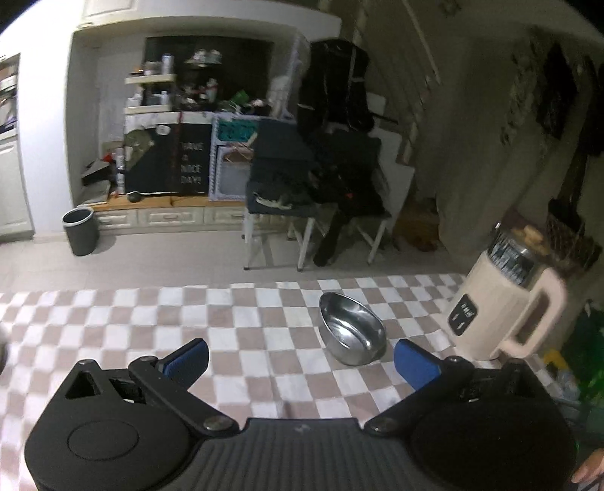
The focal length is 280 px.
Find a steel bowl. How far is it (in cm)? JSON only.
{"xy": [350, 331], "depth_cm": 39.7}
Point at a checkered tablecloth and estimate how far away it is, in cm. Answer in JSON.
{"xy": [234, 324], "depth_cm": 39.2}
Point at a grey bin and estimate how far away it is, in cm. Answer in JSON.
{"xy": [80, 231], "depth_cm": 138.5}
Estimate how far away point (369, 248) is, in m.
2.212
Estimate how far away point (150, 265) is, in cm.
157.0
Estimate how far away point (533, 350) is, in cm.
32.1
